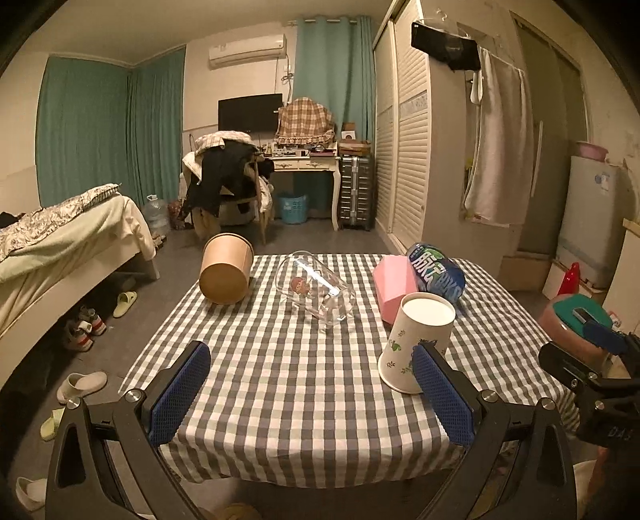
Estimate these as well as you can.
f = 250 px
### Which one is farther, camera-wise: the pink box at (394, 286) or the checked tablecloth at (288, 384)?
The pink box, it's more distant.

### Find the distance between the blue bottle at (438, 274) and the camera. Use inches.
The camera is 11.9 inches from the blue bottle at (438, 274).

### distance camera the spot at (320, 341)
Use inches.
Looks like 10.9 inches.

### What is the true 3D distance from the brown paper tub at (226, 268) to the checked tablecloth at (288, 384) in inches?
It comes to 6.9 inches.

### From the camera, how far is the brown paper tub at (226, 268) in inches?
12.5 inches, roughly.

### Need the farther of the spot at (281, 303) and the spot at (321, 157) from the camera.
The spot at (321, 157) is farther.

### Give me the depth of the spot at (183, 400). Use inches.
I'd estimate 3.0 inches.

